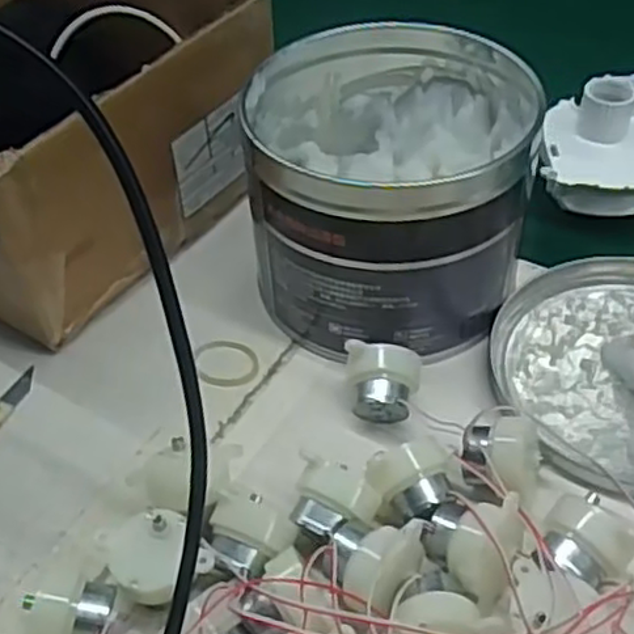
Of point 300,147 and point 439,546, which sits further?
point 300,147

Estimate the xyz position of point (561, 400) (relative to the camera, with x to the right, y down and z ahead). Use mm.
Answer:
(108, 37, 365)

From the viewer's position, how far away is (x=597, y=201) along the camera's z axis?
0.429 meters

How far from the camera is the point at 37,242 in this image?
34.8 cm

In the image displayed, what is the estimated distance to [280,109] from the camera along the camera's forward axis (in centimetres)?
40.8

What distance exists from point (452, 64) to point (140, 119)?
15.1cm

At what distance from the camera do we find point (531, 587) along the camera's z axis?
28.0 cm

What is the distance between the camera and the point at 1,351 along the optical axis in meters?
0.395

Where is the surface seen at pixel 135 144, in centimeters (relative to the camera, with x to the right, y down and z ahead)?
(-8.3, -7.8, 38.0)

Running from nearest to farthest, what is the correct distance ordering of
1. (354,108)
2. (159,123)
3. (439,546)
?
1. (439,546)
2. (159,123)
3. (354,108)

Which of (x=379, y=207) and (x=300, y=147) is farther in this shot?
(x=300, y=147)

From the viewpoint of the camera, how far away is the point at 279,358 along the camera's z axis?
388 mm

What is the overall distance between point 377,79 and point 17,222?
0.628 feet

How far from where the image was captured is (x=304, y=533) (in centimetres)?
30.2

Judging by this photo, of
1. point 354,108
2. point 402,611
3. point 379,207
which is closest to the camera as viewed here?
point 402,611

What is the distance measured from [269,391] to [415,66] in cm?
17.6

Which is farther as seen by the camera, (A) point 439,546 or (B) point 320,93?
(B) point 320,93

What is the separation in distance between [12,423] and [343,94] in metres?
0.226

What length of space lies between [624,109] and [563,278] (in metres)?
0.105

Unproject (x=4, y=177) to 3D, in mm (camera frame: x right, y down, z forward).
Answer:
(-122, -54, 325)

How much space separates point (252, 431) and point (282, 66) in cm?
16.3

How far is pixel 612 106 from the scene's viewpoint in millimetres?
439

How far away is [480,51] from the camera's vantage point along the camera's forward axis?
390mm
